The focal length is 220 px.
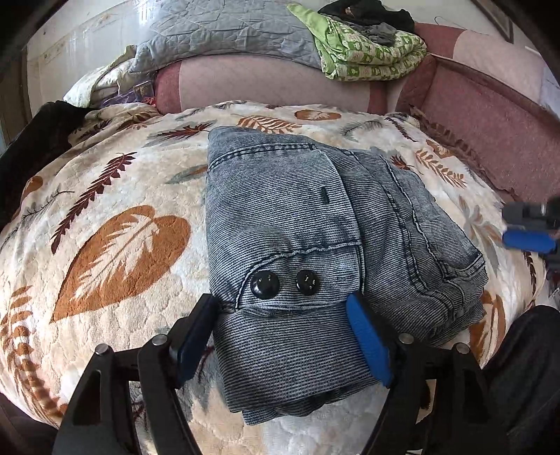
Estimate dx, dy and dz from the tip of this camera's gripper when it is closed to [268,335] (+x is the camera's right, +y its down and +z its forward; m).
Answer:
(-0.005, 0.010, -0.037)

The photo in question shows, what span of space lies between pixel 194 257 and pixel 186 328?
3.41 inches

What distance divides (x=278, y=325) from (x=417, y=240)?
11.4 centimetres

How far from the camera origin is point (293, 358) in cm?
8.7

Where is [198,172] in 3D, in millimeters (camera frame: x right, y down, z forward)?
(-100, -85, 244)

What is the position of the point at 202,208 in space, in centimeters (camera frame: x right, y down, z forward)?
(-7.4, -3.2, 19.9)

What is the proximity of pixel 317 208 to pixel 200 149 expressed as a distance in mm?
247

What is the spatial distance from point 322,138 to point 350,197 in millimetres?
210

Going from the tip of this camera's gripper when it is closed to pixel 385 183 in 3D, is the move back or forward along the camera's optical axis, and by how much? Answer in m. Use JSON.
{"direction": "forward", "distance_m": 0.030}

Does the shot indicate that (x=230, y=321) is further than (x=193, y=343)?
Yes

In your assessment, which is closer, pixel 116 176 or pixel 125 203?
pixel 125 203

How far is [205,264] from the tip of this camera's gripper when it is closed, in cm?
6.0

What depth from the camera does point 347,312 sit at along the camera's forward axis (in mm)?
102

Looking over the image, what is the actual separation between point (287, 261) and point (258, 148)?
9.0 centimetres

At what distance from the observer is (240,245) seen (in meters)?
0.112

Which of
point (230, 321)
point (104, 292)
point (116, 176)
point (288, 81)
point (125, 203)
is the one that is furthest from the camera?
point (288, 81)

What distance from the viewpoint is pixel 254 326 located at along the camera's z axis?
0.096 meters

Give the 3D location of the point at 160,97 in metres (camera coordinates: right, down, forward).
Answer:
(-0.365, -0.439, 0.476)

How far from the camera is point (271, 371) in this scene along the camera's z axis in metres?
0.083

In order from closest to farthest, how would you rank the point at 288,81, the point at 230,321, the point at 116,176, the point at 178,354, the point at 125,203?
the point at 178,354, the point at 230,321, the point at 125,203, the point at 116,176, the point at 288,81

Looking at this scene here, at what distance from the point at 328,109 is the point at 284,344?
2.111 feet

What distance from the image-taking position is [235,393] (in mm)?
80

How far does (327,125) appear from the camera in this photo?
1.302ft

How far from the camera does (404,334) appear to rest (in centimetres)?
6.9

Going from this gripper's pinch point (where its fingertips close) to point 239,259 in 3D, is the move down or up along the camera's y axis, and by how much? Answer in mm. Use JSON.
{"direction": "up", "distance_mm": 25}

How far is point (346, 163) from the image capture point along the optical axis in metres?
0.151

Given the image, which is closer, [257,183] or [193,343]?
[193,343]
